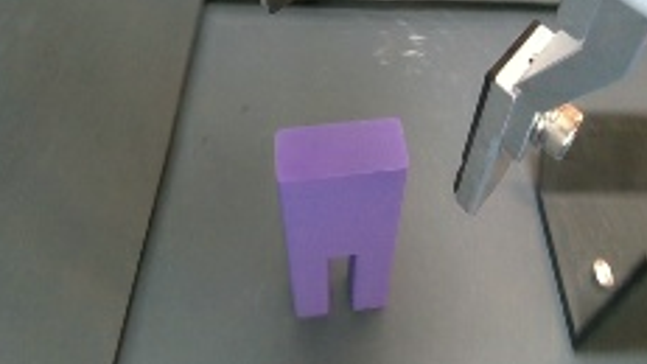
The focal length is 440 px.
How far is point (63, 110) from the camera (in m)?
0.24
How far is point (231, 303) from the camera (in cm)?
25.2
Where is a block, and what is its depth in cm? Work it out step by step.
Location: (340, 189)
Edge pixels: (284, 223), (398, 212)
Apparent size = sqrt((398 - 284)**2 + (223 - 212)**2) = 115 px
Physical size ~ 5.0 cm
Distance from the camera = focal length * physical size / apparent size = 440 * 5.0 / 115 = 19.1 cm
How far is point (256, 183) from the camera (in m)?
0.29
